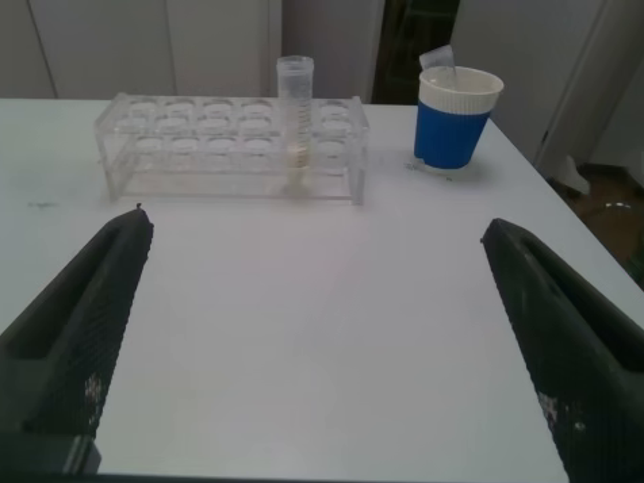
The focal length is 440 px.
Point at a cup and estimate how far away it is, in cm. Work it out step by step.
Location: (460, 89)
Endpoints: (454, 169), (462, 68)
Apparent size = sqrt((462 - 454)**2 + (169 - 68)**2) = 101 px
Real size ~ 10.0 cm
Distance from the camera = focal length * real size / apparent size = 440 * 10.0 / 101 = 43.6 cm
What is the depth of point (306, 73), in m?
0.360
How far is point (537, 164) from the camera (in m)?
1.588
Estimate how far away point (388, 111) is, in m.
0.582
